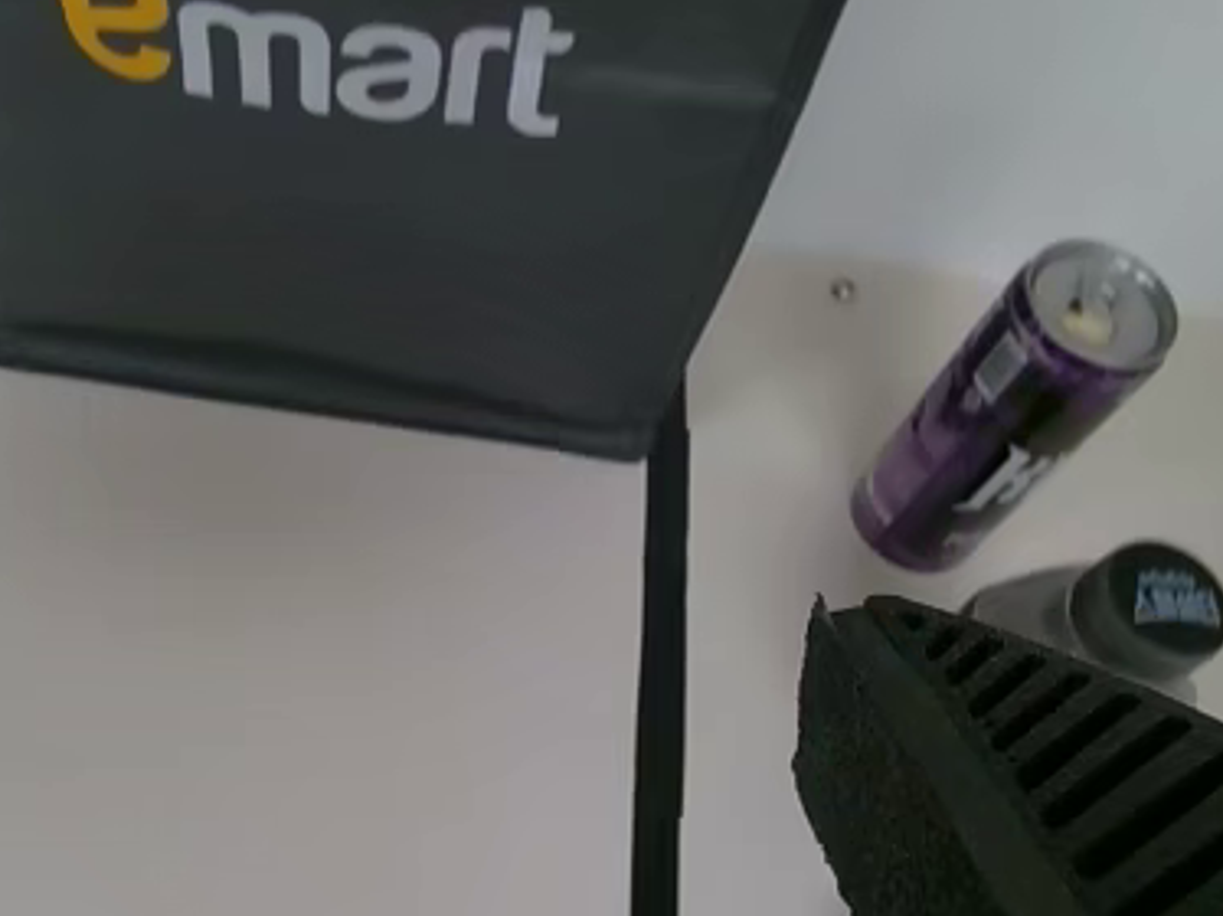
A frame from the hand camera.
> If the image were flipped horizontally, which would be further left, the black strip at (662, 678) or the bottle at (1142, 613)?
The bottle.
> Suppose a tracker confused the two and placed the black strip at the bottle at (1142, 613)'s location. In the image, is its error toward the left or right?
Right.
